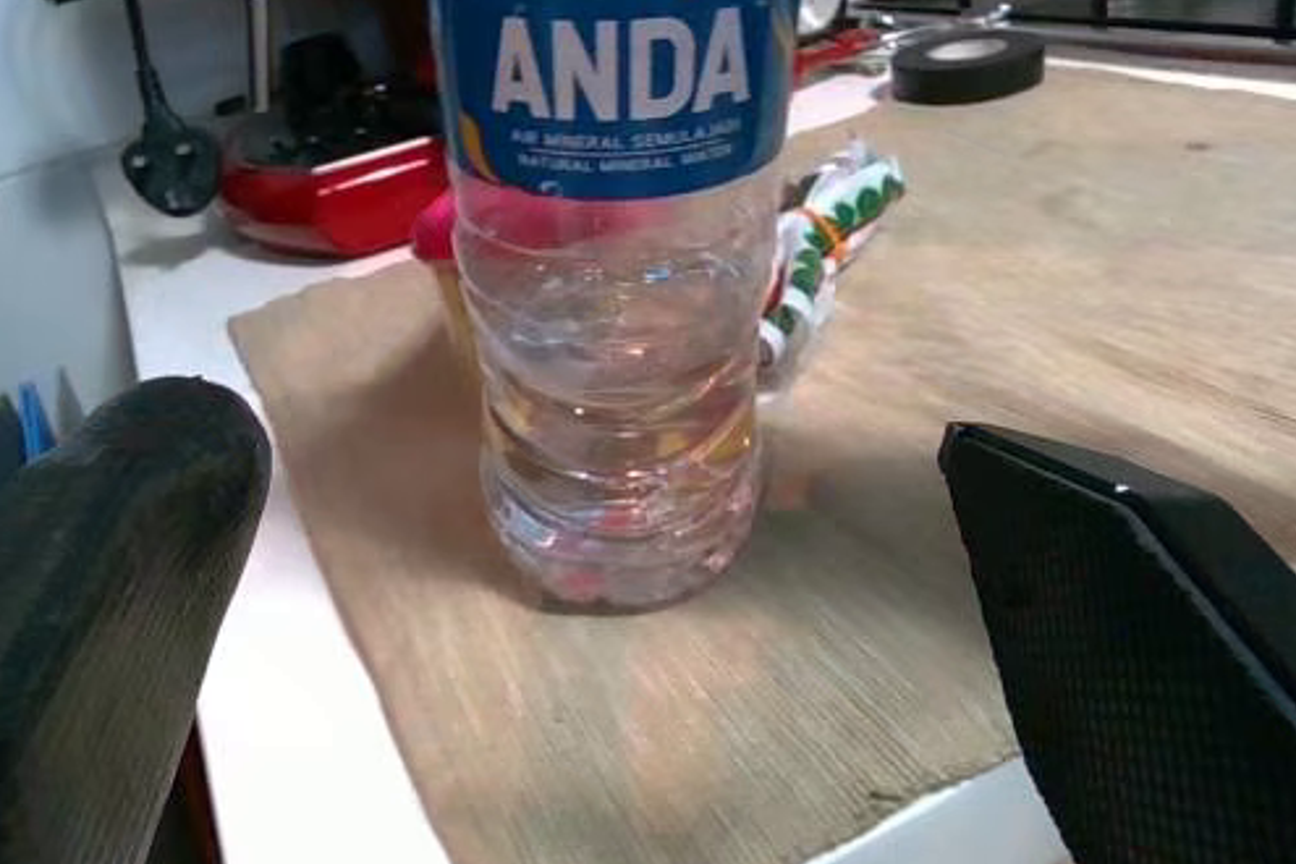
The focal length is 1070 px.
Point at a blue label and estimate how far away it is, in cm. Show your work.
Location: (619, 40)
Edge pixels: (443, 45), (792, 45)
Apparent size = 792 - 443 = 349 px
Actual size ≈ 5.8 cm
Depth = focal length × actual size / apparent size = 1070 × 5.8 / 349 = 17.8 cm
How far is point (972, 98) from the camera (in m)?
0.502
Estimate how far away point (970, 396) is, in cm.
27.1
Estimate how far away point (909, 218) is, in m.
0.385
